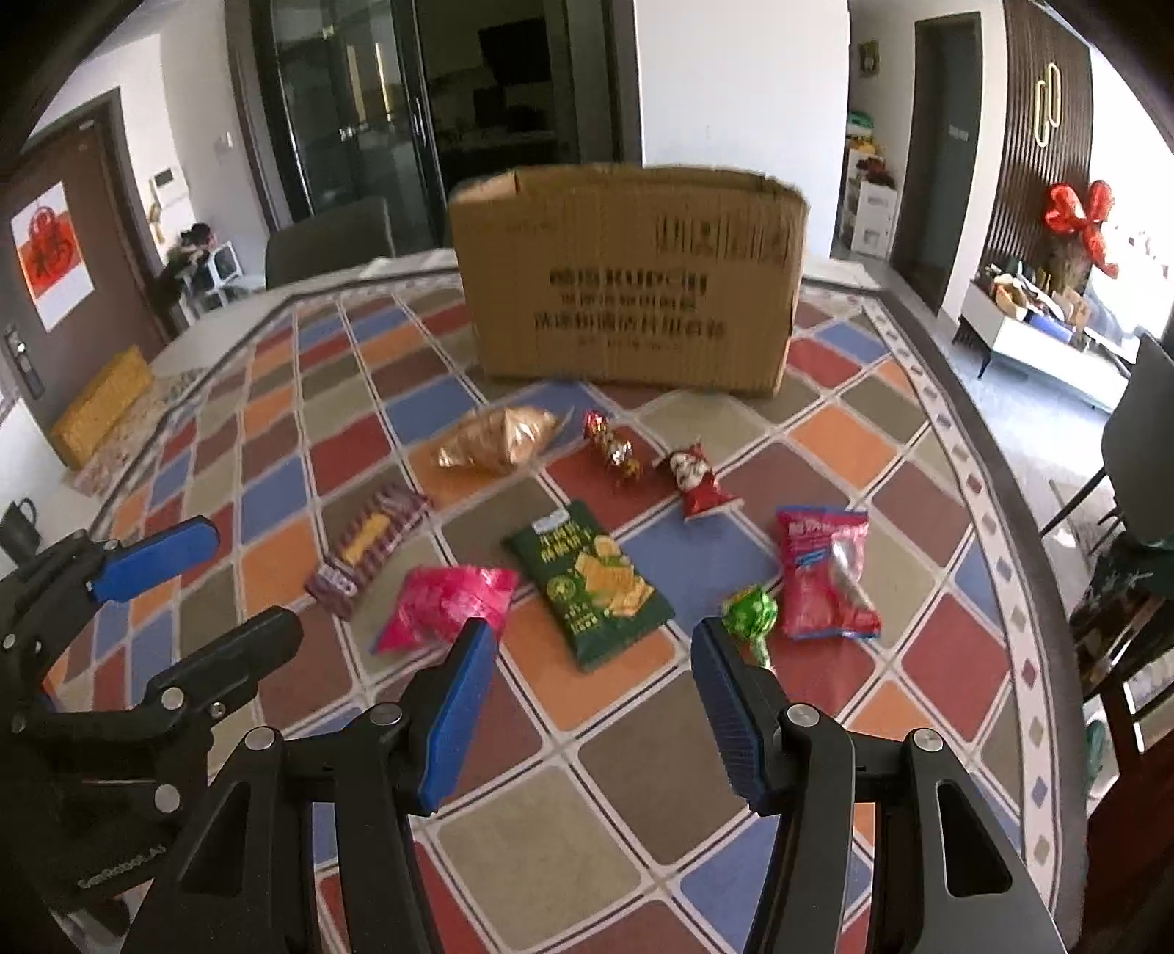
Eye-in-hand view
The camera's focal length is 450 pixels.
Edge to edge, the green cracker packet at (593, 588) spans 4.5 cm.
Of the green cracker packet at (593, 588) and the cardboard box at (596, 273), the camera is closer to the green cracker packet.
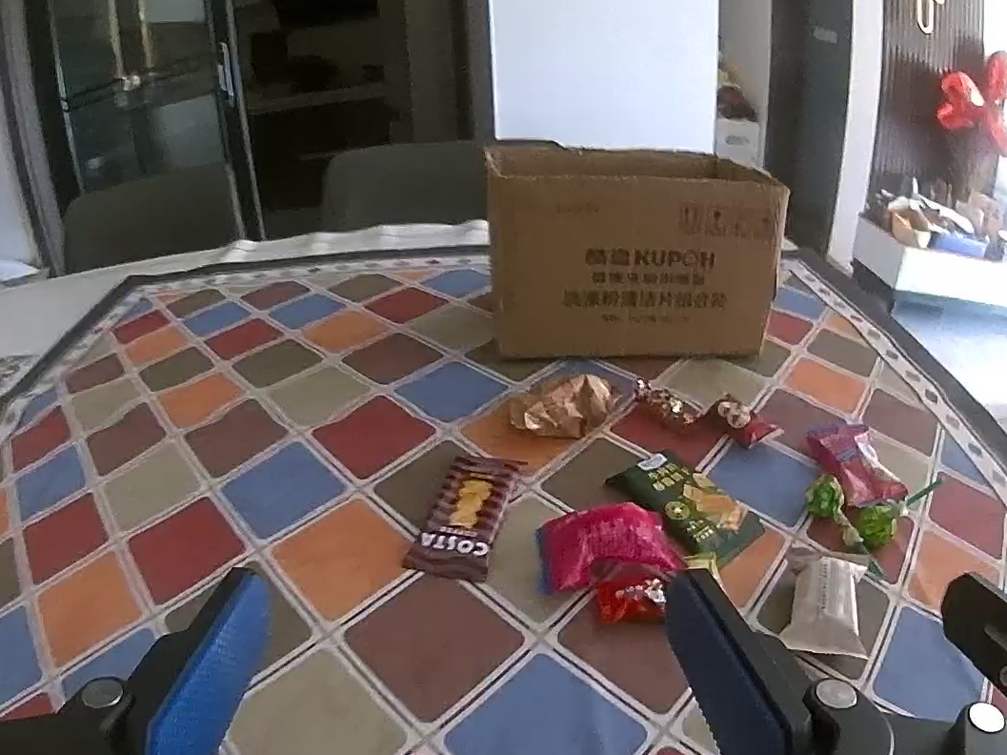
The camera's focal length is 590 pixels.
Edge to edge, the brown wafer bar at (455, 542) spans 3.9 cm.
